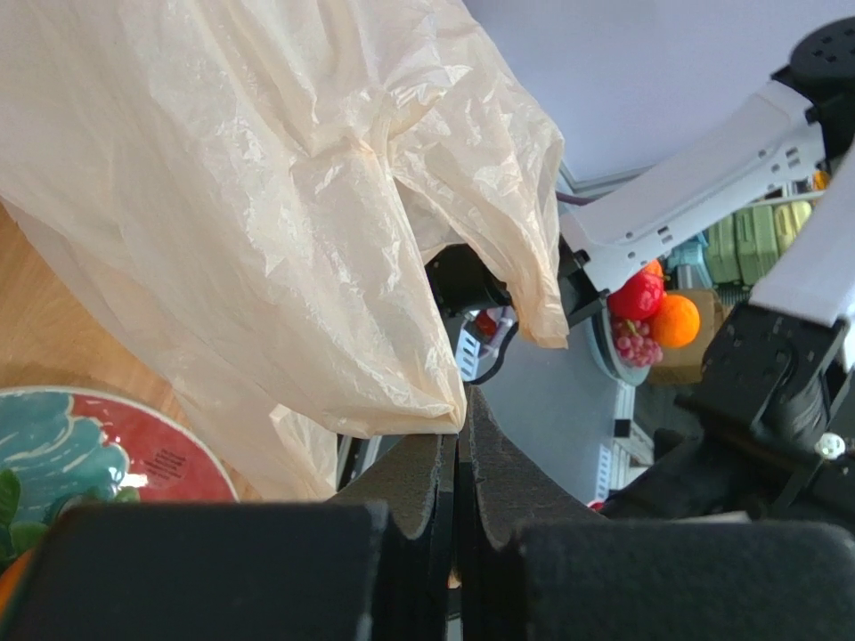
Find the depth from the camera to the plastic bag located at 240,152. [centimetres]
Approx. 10.9 cm.
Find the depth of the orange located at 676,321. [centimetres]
Approx. 81.5 cm.
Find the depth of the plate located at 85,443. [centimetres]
Approx. 28.0 cm.
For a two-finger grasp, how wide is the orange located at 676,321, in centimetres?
Approx. 6.5 cm.
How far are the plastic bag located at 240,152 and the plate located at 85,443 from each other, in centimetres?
Approx. 24.0 cm.
